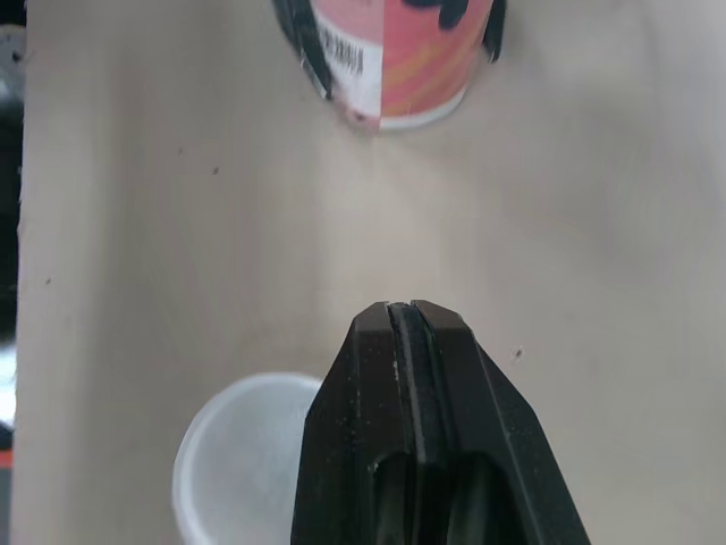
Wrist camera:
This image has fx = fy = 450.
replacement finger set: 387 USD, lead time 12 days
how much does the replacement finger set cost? The replacement finger set costs 387 USD.
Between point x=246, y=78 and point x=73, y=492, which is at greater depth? Point x=246, y=78.
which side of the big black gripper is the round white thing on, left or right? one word Left
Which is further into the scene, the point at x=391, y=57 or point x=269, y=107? Point x=269, y=107.
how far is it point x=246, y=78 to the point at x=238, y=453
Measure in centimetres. ~14.7 cm.
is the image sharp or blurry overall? Mostly blurry
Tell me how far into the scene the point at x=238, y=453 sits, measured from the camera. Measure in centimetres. ~15.0 cm.
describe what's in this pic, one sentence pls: A closed black gripper points over a beige surface with a round white object beside it and a pink and red printed container with a barcode at the top edge.
